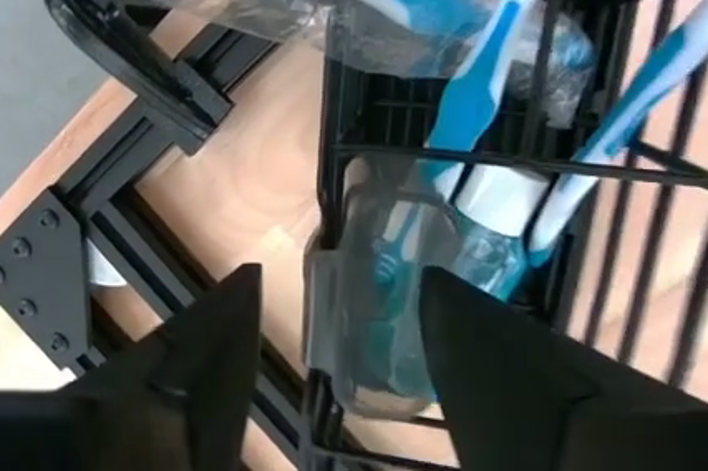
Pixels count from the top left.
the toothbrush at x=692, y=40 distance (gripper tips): 0.077 m
